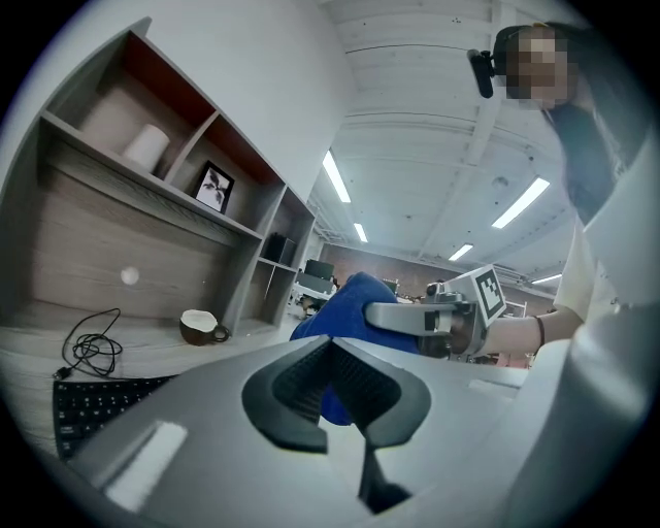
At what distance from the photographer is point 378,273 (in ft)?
16.832

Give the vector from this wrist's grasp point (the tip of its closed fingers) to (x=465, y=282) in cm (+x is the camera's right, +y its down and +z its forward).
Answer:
(16.6, -2.9, 5.0)

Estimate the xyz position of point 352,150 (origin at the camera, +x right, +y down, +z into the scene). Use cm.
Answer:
(36.3, -174.9, 208.9)

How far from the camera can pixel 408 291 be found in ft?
15.505

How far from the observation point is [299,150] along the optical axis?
723 millimetres

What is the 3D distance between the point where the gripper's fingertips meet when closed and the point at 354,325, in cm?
4.9

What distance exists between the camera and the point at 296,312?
3.577 m

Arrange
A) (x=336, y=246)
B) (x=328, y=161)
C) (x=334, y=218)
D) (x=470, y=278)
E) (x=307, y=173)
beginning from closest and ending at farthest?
(x=470, y=278) → (x=307, y=173) → (x=328, y=161) → (x=334, y=218) → (x=336, y=246)

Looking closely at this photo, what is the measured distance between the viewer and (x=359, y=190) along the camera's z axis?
9.784 feet

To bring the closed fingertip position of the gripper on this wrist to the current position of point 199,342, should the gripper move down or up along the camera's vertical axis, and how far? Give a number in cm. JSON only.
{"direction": "down", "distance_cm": 15.3}

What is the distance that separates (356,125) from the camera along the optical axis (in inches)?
64.08

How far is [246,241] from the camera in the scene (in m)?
0.501

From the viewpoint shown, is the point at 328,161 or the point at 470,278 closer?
the point at 470,278

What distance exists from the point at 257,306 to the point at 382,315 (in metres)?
0.678

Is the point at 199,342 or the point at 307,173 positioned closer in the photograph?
the point at 199,342

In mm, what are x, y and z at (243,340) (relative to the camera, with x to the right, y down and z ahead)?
(-276, 255, 439)

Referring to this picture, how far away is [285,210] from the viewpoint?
2.340 ft

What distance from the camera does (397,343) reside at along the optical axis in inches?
6.26

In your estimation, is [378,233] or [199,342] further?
[378,233]

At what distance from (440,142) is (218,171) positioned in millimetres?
2398

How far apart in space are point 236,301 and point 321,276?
2.664 meters

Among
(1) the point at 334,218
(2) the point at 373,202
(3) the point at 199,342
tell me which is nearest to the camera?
(3) the point at 199,342

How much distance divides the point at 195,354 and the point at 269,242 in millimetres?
518

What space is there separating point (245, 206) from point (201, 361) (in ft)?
1.670

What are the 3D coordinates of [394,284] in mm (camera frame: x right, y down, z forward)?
(1087, 356, 2447)

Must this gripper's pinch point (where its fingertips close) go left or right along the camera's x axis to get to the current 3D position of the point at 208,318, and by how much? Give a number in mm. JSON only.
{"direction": "left", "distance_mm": 344}

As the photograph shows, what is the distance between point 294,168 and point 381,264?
16.141 ft
